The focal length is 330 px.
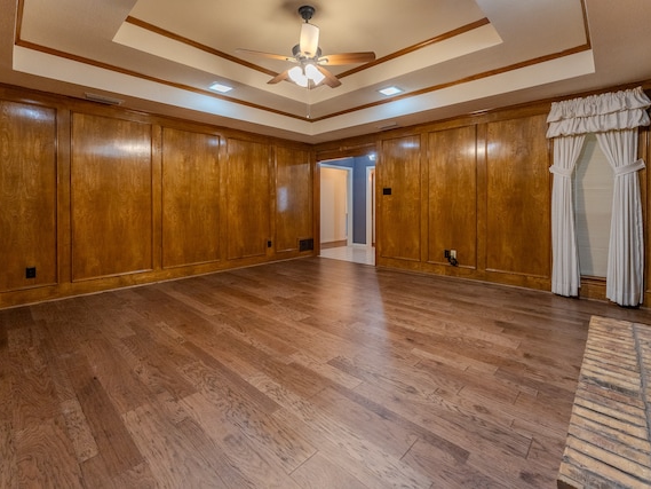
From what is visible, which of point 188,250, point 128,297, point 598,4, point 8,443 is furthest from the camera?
point 188,250

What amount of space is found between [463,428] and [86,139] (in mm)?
4866

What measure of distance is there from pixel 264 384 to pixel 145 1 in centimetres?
320

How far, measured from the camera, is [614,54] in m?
2.77

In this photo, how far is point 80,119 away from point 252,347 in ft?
11.8

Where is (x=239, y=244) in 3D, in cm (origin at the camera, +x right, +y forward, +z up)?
(-149, 575, 0)

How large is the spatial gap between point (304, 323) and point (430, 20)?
3.03m

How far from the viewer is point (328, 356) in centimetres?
238

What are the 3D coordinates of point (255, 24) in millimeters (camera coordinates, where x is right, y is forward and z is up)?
(-667, 3170, 2104)

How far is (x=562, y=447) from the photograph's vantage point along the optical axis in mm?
1482

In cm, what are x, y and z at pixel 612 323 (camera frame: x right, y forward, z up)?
(101, 114, -28)

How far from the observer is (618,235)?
3409mm

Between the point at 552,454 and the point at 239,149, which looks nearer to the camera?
the point at 552,454

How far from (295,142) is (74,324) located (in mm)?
4735

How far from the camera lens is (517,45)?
304 centimetres

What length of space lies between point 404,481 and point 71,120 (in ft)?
16.0

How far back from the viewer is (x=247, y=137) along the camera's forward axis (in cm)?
570

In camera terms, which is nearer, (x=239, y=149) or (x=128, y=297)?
(x=128, y=297)

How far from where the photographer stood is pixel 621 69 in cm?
306

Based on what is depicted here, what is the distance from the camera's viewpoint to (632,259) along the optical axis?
11.0 ft

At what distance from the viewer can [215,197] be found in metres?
5.35

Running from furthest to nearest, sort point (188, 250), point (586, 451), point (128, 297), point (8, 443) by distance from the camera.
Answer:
point (188, 250), point (128, 297), point (8, 443), point (586, 451)

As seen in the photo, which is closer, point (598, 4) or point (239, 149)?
point (598, 4)
